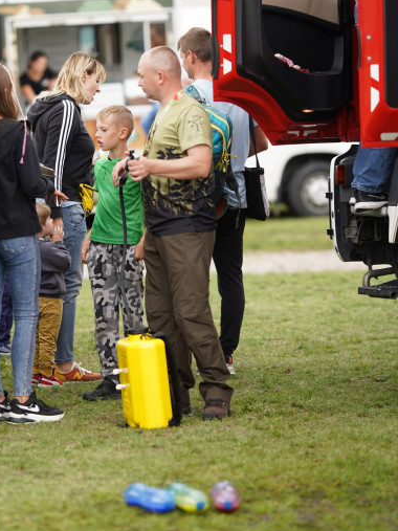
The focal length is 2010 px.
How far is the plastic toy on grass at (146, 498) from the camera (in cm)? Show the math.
Edges: (123, 492), (176, 505)
Actual size ≈ 19.9 cm
Size in the image = √((176 − 123)² + (505 − 492)²) = 55 px
Depth = focal length × actual size ÷ size in the image = 2010 × 19.9 ÷ 55 = 727.3 cm
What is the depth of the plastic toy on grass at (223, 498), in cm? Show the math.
Edges: (225, 480), (225, 512)
Actual size ≈ 11.8 cm
Size in the image = 512 − 480 = 32 px
Depth = focal length × actual size ÷ size in the image = 2010 × 11.8 ÷ 32 = 741.2 cm
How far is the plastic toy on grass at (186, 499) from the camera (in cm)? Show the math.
Edges: (168, 489), (208, 506)
Actual size ≈ 16.0 cm
Size in the image = √((208 − 168)² + (506 − 489)²) = 43 px
Depth = focal length × actual size ÷ size in the image = 2010 × 16.0 ÷ 43 = 747.9 cm
